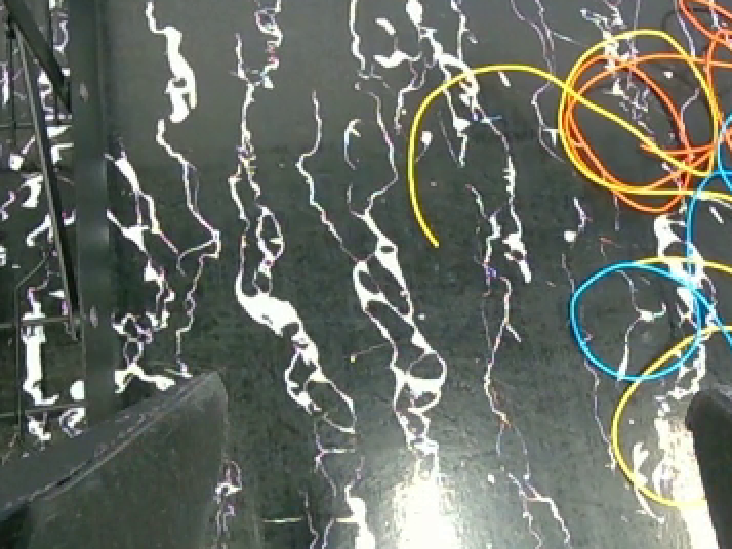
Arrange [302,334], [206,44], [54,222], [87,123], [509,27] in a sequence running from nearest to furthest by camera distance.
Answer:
1. [54,222]
2. [87,123]
3. [302,334]
4. [206,44]
5. [509,27]

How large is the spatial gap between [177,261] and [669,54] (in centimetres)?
29.9

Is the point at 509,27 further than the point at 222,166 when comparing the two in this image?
Yes

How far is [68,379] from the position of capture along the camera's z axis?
359 millimetres

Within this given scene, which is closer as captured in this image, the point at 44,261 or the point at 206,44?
the point at 44,261

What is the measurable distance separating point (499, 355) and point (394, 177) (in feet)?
0.342

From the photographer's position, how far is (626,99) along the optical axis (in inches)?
17.37

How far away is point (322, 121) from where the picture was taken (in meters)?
0.413

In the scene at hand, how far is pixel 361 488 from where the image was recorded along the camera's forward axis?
0.359 metres

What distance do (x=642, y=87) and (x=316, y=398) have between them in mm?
256

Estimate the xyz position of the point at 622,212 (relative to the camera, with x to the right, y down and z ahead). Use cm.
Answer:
(13.8, -3.4, 42.0)

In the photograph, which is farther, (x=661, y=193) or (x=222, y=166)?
(x=661, y=193)

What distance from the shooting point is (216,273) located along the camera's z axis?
382mm

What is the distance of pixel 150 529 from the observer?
115mm

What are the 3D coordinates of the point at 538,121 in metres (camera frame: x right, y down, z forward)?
(0.094, -0.083, 0.429)

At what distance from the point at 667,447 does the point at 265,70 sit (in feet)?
0.912

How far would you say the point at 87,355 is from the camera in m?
0.307

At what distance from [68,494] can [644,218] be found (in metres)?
0.380

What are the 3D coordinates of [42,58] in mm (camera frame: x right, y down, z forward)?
(-116, -78, 309)

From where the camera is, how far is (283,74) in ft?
1.371

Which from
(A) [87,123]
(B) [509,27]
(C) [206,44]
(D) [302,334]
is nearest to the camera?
(A) [87,123]

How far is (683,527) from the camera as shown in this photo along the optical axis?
0.371m

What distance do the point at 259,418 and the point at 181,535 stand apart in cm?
23.9
